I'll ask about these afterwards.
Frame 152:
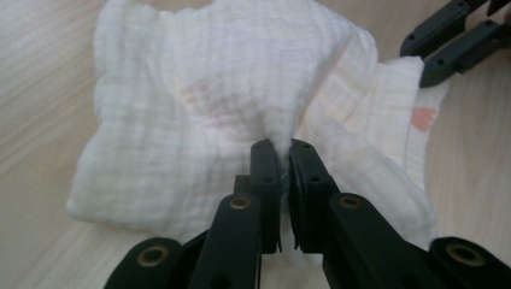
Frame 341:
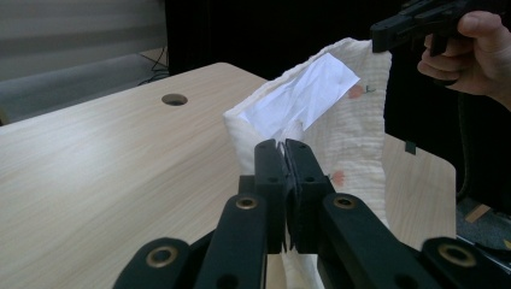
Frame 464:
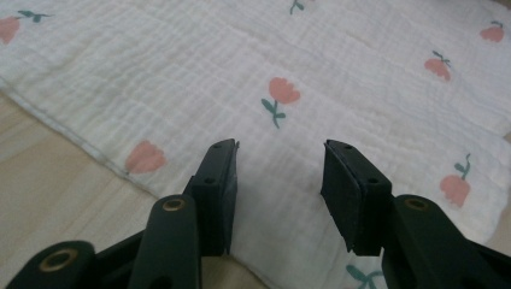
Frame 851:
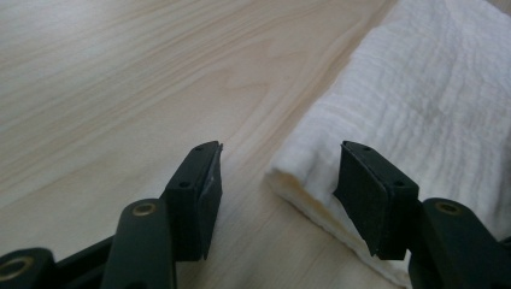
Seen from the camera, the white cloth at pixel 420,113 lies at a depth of 16.3 cm.
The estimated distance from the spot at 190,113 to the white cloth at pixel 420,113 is 14.0 cm.
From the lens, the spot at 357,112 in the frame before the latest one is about 14.4 cm away.
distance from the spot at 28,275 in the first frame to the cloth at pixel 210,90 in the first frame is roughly 9.7 cm
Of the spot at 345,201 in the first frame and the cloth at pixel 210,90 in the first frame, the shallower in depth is the spot at 345,201 in the first frame.
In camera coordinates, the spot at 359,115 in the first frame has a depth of 12.8 cm.
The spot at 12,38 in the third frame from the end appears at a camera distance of 109.0 cm.
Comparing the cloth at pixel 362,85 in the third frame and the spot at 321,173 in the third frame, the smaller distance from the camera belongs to the spot at 321,173 in the third frame.
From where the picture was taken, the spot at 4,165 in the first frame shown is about 10.8 cm away.
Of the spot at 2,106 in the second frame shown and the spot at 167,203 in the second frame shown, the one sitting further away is the spot at 2,106 in the second frame shown.
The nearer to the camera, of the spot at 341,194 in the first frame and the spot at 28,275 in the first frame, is the spot at 341,194 in the first frame.
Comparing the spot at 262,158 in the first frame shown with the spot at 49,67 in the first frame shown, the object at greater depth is the spot at 49,67 in the first frame shown.
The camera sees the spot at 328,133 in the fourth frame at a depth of 11.9 cm.
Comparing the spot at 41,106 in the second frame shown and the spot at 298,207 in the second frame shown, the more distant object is the spot at 41,106 in the second frame shown.
